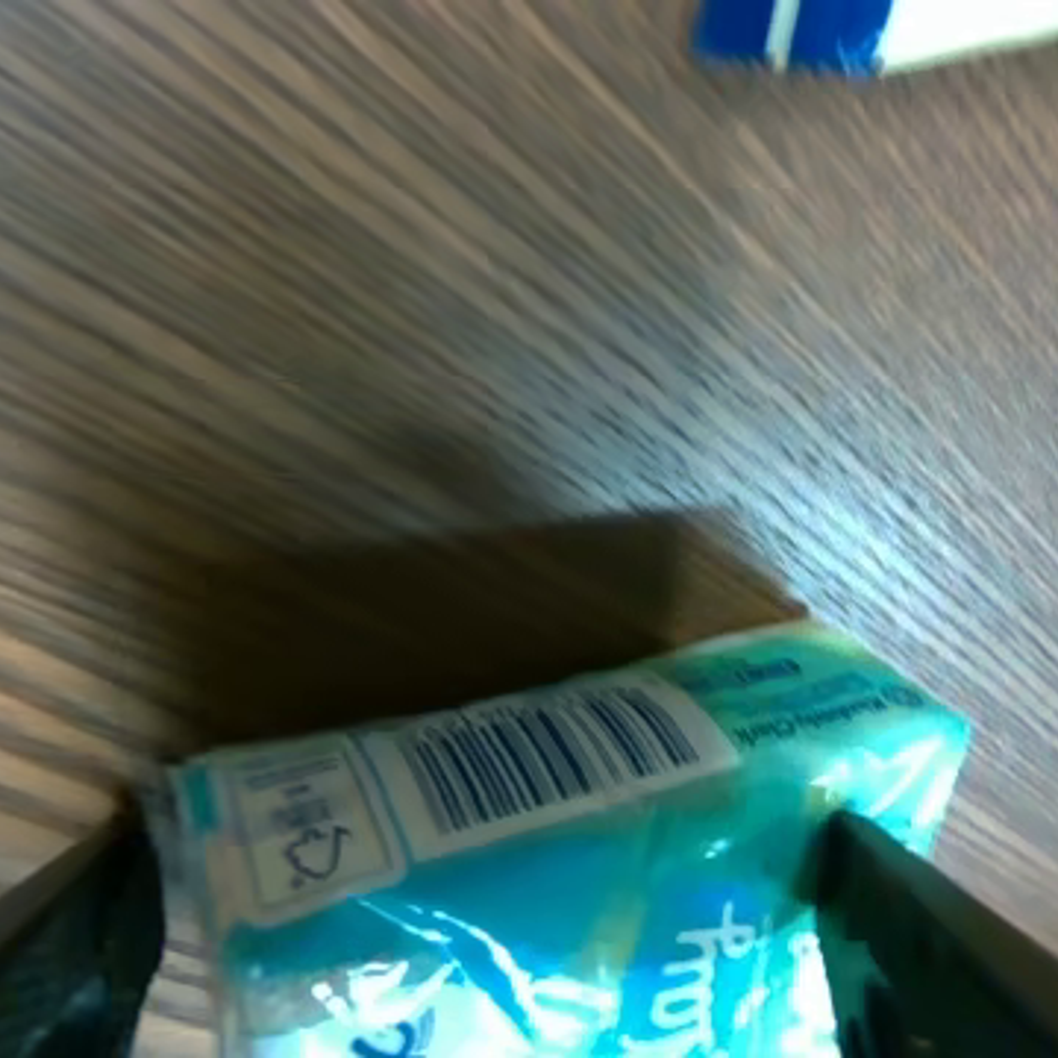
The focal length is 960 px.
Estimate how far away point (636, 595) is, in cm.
10.4
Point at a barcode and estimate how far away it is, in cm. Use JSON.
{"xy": [509, 759], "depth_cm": 8.9}
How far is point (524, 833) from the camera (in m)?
0.083
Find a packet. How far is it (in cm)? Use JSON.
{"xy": [498, 871], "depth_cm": 8.0}
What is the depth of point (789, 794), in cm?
8.9
